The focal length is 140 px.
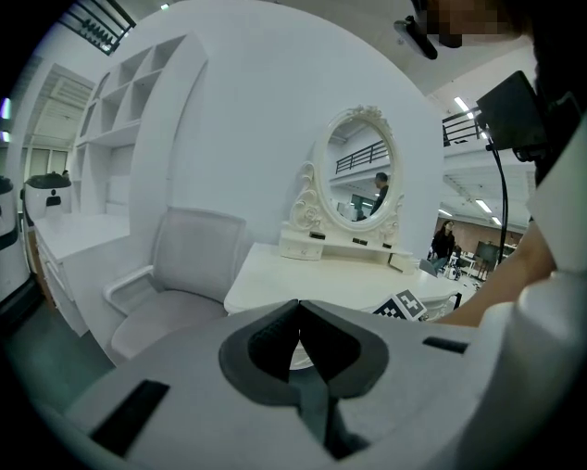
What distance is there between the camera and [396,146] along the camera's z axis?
2.023 feet

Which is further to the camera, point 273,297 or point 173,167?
point 173,167

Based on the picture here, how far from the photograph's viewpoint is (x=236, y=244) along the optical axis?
24.63 inches

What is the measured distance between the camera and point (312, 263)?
55.2 centimetres

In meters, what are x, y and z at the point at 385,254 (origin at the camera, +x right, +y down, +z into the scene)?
(0.491, 0.105, 0.663)

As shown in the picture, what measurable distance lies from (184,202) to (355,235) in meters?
0.92

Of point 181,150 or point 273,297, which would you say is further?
point 181,150

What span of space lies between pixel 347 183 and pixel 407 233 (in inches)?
21.91

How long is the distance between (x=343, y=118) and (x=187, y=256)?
104.0cm

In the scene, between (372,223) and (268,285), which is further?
(372,223)

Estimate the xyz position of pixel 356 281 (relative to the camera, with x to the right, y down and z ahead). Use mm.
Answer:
(224, 165, 456)

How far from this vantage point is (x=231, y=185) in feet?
2.09

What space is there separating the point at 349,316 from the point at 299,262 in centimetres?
47.0

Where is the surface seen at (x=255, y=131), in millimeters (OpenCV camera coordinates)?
(-192, -515, 585)

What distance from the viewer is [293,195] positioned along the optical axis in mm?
672

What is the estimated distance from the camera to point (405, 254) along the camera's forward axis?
2.018 feet

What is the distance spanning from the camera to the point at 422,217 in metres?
0.77

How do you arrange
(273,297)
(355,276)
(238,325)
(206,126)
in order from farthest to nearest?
1. (206,126)
2. (355,276)
3. (273,297)
4. (238,325)

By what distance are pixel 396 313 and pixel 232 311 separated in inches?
12.40

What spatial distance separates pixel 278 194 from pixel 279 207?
0.06m

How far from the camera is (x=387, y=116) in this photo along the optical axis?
1.946ft

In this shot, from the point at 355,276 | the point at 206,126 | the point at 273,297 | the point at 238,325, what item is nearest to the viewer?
the point at 238,325

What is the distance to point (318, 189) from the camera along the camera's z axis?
0.62 m
